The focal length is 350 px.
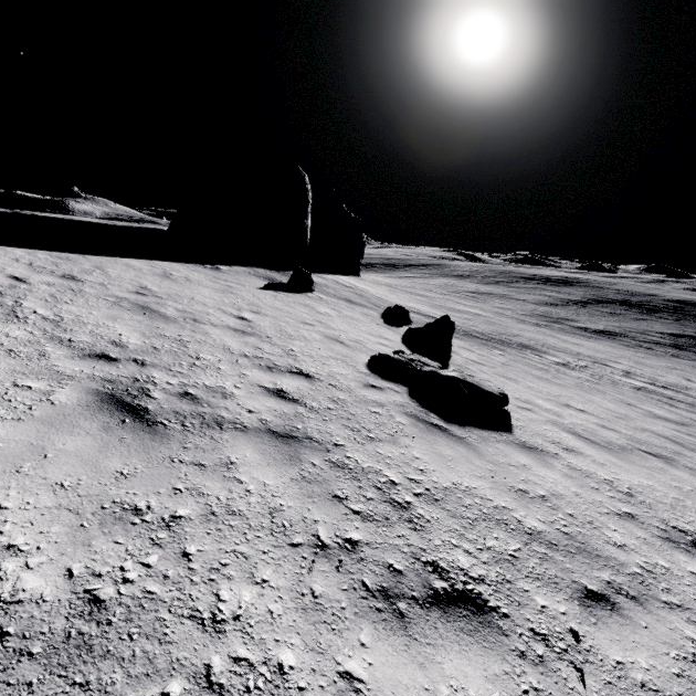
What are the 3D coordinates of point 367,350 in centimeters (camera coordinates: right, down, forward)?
(49, 7, 910)

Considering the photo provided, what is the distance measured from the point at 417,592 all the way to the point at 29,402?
150 inches

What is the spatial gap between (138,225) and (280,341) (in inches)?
974

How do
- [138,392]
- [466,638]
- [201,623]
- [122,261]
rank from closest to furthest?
[201,623]
[466,638]
[138,392]
[122,261]

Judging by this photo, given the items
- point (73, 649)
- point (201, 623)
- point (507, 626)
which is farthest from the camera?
point (507, 626)

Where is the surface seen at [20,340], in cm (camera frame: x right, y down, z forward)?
(-414, -9, 445)

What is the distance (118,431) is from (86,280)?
6483mm

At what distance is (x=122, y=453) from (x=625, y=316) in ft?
158

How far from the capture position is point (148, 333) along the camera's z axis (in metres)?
5.97

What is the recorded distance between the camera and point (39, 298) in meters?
6.07

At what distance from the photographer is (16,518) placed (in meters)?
2.22

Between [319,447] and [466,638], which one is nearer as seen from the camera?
[466,638]

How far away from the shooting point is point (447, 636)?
7.51 feet

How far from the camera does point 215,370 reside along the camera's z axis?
5263 mm

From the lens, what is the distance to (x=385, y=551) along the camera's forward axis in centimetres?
282

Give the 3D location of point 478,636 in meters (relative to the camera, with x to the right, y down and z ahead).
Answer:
(0.87, 1.92, 2.35)

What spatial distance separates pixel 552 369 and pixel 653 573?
13.8 meters

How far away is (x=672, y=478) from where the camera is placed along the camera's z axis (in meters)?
6.63

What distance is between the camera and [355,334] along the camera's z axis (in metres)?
10.7

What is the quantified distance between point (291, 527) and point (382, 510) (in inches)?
36.4

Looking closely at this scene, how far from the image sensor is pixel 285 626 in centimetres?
206

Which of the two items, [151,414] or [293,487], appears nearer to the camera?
[293,487]

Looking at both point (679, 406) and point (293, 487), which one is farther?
point (679, 406)
